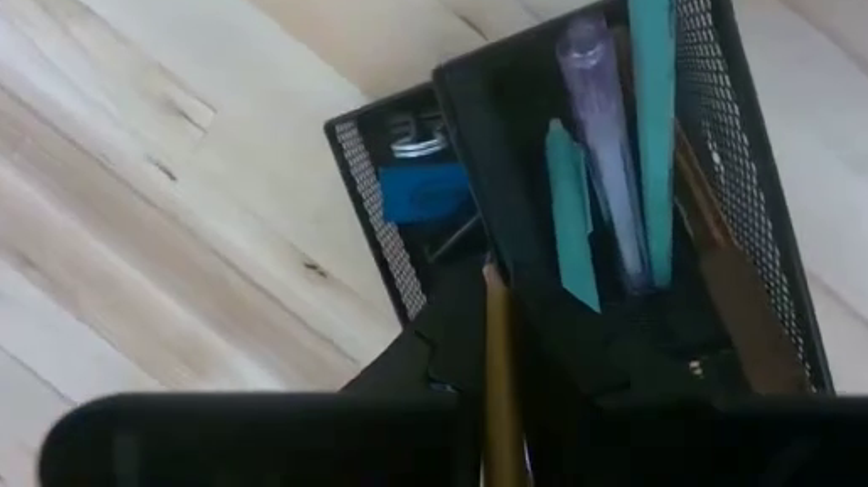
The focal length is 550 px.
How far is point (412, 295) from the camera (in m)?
0.187
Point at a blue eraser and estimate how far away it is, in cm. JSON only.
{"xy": [417, 196], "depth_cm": 18.8}
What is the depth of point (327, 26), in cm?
20.0
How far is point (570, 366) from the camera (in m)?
0.066
